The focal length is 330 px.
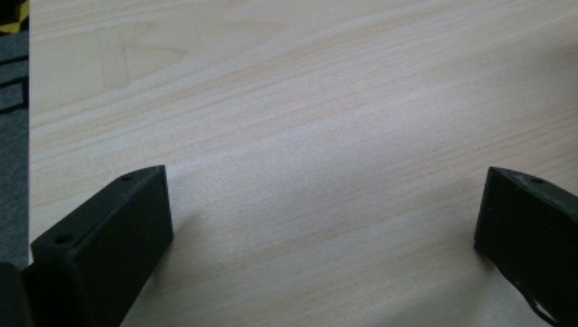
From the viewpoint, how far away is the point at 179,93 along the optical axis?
126 mm

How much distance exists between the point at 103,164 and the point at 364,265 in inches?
3.61

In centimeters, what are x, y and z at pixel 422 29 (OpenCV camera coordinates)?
(5.6, -5.6, 13.8)

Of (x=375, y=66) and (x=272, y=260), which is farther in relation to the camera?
(x=375, y=66)

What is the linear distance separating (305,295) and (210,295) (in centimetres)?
2.7

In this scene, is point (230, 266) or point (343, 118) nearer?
point (230, 266)

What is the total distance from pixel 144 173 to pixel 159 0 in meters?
0.10

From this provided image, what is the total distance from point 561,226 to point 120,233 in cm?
8.8

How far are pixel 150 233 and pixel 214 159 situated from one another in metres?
0.04

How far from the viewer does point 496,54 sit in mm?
131

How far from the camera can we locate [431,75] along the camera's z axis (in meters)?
0.13

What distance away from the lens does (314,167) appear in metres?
0.11

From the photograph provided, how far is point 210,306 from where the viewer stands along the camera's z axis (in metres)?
0.09

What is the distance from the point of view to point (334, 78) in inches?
5.02

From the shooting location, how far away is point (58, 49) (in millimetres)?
138

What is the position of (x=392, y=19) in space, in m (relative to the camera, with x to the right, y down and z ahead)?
(0.044, -0.062, 0.141)

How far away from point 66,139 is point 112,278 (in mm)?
75

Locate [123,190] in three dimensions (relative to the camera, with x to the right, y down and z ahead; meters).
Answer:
(-0.037, 0.006, 0.074)

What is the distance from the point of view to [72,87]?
12.8cm

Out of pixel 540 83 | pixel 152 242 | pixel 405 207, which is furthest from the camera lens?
pixel 540 83

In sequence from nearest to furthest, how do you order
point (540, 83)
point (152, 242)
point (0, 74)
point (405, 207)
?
point (152, 242)
point (405, 207)
point (540, 83)
point (0, 74)

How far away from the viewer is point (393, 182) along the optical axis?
0.11 meters

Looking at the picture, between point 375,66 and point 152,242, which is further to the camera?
point 375,66
